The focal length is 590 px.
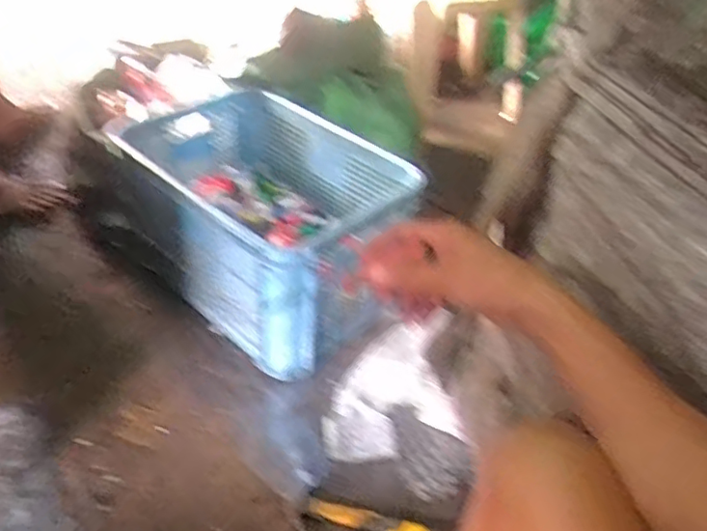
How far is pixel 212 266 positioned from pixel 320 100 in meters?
0.513

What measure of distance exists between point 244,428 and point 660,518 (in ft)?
2.477

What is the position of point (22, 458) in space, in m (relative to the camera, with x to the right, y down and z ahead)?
(-0.505, 0.294, 0.895)

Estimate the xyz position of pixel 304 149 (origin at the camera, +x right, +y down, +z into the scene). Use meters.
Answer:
(-0.103, -0.244, 1.227)

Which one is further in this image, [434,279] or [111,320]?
[111,320]

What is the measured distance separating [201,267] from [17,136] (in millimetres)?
691

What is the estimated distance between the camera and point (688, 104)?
43.8 centimetres

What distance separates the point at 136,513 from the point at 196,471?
10.2cm

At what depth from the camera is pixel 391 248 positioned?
0.479 m

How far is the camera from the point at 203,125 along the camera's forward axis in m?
1.282

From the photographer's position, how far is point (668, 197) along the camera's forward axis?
0.469 m

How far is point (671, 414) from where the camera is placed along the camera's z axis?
39.4 centimetres

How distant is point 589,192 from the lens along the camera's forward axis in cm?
56.1

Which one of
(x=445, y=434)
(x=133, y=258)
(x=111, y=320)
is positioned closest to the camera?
(x=445, y=434)

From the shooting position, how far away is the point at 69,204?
1341mm

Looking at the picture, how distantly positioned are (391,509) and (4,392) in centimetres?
66.9

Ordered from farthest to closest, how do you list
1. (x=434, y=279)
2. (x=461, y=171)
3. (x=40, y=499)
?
(x=461, y=171)
(x=40, y=499)
(x=434, y=279)

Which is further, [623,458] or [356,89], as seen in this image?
[356,89]

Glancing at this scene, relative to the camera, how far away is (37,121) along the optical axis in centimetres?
140.6

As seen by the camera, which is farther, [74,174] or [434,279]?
[74,174]

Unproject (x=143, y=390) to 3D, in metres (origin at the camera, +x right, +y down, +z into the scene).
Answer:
(-0.368, 0.219, 1.026)

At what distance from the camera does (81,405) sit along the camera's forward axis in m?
0.987

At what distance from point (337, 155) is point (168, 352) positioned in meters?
0.500
